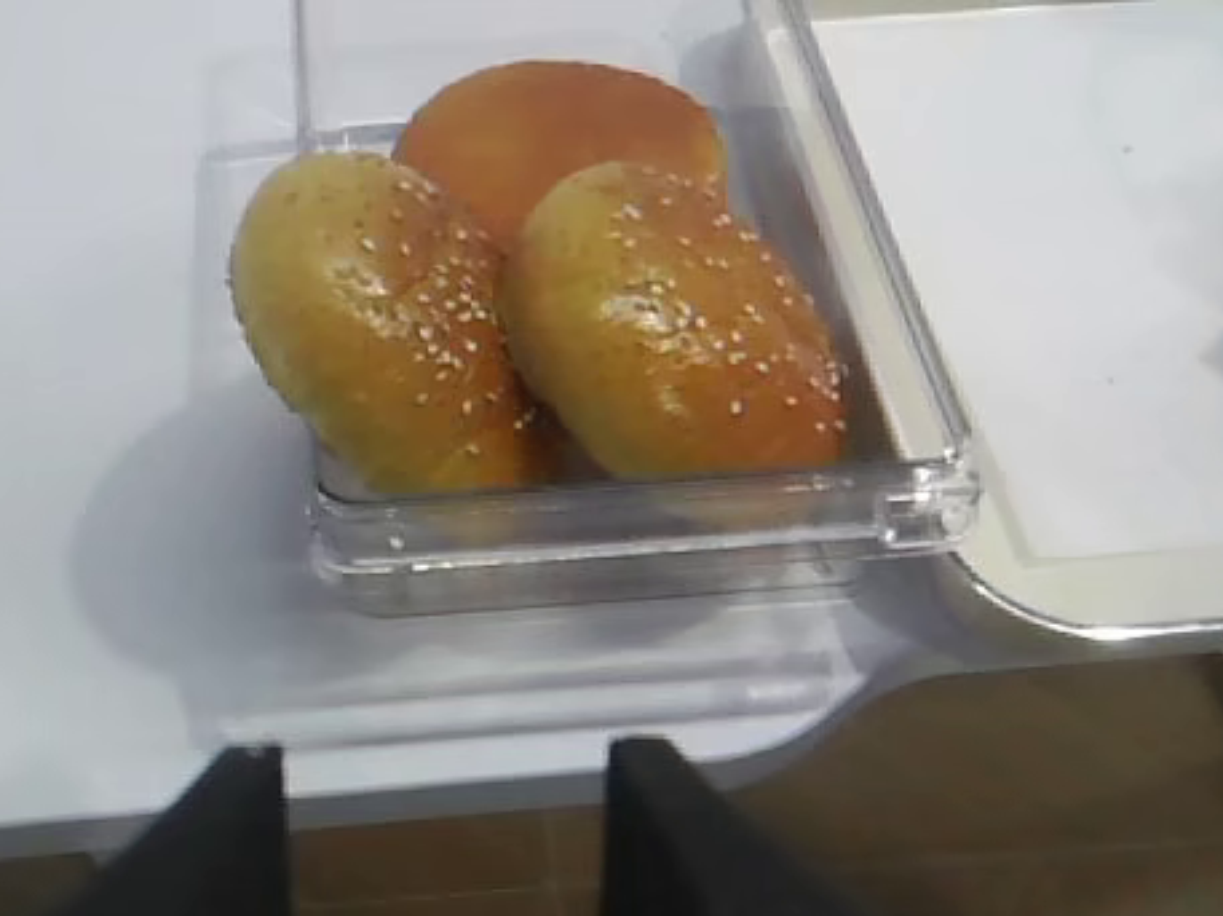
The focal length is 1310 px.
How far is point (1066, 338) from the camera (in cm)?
34.9
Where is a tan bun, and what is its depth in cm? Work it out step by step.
Position in the image: (675, 346)
Opposite edges: (511, 327), (812, 309)
Apparent span = √((812 − 511)² + (327 − 309)²) = 302 px
Actual span ≈ 6.4 cm
Depth = focal length × actual span ÷ apparent span = 1310 × 6.4 ÷ 302 = 27.8 cm
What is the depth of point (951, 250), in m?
0.371
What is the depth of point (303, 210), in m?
0.260
